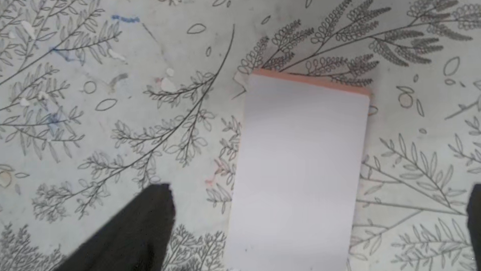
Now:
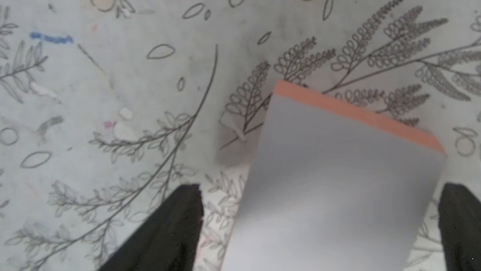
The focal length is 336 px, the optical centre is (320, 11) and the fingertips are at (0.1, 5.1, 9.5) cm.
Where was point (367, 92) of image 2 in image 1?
[335, 59]
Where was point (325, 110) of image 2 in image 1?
[291, 81]
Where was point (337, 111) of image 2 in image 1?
[300, 81]
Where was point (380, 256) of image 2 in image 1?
[332, 188]
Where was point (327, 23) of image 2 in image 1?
[308, 10]
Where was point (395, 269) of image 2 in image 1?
[348, 197]
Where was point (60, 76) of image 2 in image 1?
[128, 45]
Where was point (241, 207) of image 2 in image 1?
[241, 147]
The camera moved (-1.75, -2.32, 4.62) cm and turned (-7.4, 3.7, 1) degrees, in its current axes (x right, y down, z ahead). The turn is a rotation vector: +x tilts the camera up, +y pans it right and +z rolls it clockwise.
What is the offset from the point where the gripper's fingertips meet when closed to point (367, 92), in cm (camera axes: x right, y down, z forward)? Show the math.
Match in image 1: (335, 59)
Lens distortion: small
Without the rotation = (335, 59) rotated by (7.4, -3.7, -1) degrees = (314, 15)
Disparity in y = 15 − 92 = -77 px
Pixels from centre = 15 − 11 = 4 px
Depth = (focal length × move down − pixels from centre × move ahead) / disparity = (336 × (-2.32) − 4 × 4.62) / (-77) = (-779.52 − 18.48) / (-77) = -798 / (-77) = 10.4 cm
Right of the camera ≈ 1.5 cm
Down from the camera ≈ 2.3 cm
From the fingertips = (right, down, depth) − fingertips = (1.5, 2.3, 10.4) − (0.1, 5.1, 9.5) = (1.4, -2.8, 0.9) cm
Between the fingers? no
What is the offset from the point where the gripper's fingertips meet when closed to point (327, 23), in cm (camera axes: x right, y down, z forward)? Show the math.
Match in image 1: (308, 10)
Lens distortion: small
Without the rotation = (308, 10) rotated by (7.4, -3.7, -1) degrees = (286, -33)
Disparity in y = -33 − 23 = -56 px
Pixels from centre = -33 − 11 = -44 px
Depth = (focal length × move down − pixels from centre × move ahead) / disparity = (336 × (-2.32) − (-44) × 4.62) / (-56) = (-779.52 − (-203.28)) / (-56) = -576.24 / (-56) = 10.3 cm
Right of the camera = (x − centre x) × depth / focal length = (327 − 320) × 10.3 / 336 = 0.2 cm
Down from the camera = (y − centre y) × depth / focal length = (23 − 11) × 10.3 / 336 = 0.4 cm
From the fingertips = (right, down, depth) − fingertips = (0.2, 0.4, 10.3) − (0.1, 5.1, 9.5) = (0.1, -4.7, 0.8) cm
Between the fingers? no
